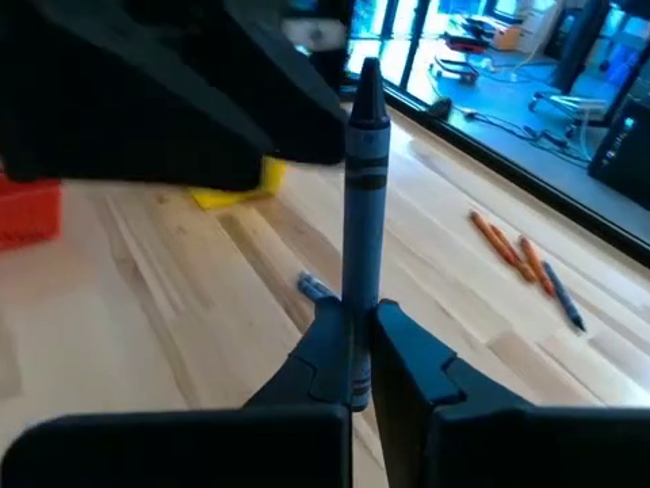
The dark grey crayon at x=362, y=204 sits 89 millimeters from the camera.
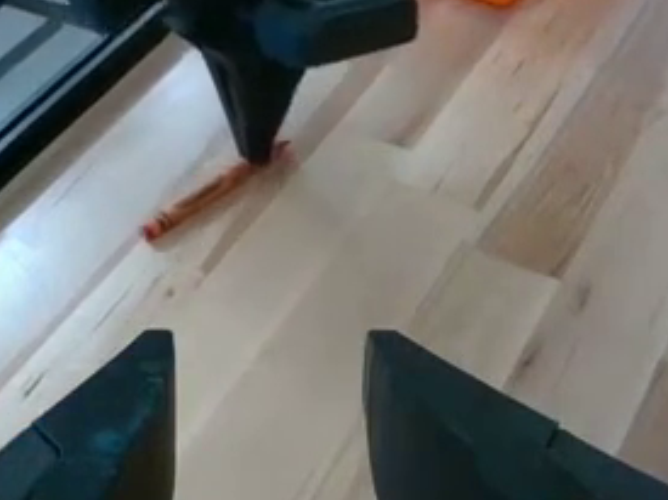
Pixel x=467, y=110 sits 418 millimeters from the camera.
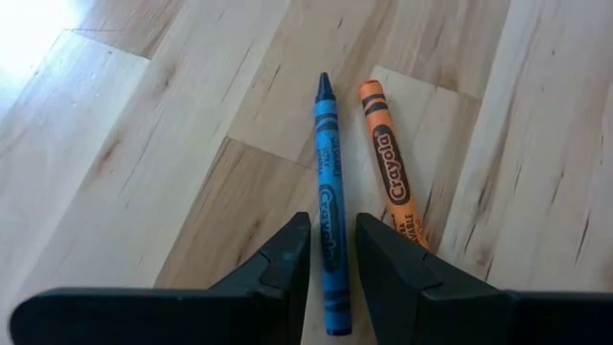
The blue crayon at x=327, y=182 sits 107 millimeters from the camera.
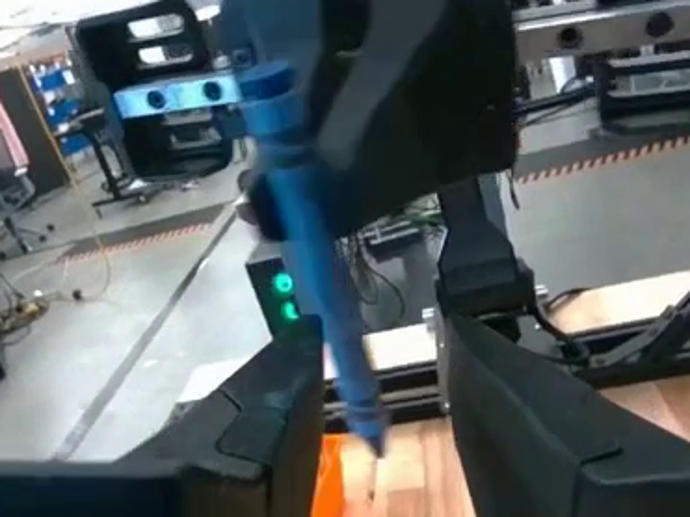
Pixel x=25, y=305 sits 3963 millimeters from the camera.
